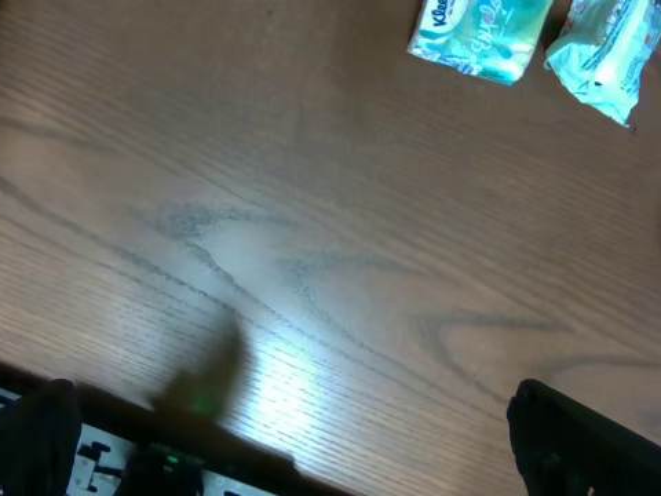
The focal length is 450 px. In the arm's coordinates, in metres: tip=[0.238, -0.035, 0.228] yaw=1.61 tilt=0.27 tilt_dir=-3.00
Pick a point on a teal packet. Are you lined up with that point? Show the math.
Teal packet: pixel (477, 35)
Spot straight below the gripper: (296, 232)
Error right in the image ≈ 0.108 m
Error up in the image ≈ 0.128 m
Image right, in the arm's axes = (cos(yaw), sin(yaw)) = (cos(1.61), sin(1.61)) = (-0.039, 0.999)
Image up, in the arm's axes = (-sin(yaw), cos(yaw)) = (-0.999, -0.039)
Move = error right × image right + error up × image up = 0.108 × (-0.039, 0.999) + 0.128 × (-0.999, -0.039) = (-0.132, 0.103) m
Goal = tip + move = (0.238, -0.035) + (-0.132, 0.103) = (0.106, 0.068) m
Length of the move = √((-0.132)² + 0.103²) = 0.167 m
Lined up (within 0.02 m)? 0.167 ≥ 0.02, so no
